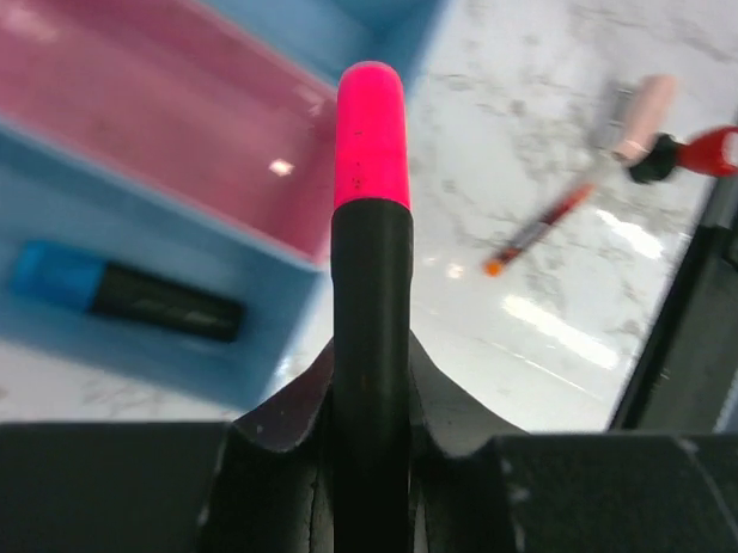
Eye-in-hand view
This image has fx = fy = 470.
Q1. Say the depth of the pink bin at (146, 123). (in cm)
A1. 24.3

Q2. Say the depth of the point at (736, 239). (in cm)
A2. 44.8

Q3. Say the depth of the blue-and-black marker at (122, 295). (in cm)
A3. 23.2

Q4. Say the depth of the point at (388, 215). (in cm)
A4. 8.7

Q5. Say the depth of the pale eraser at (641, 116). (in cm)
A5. 33.7

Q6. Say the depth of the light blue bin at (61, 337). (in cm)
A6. 21.9

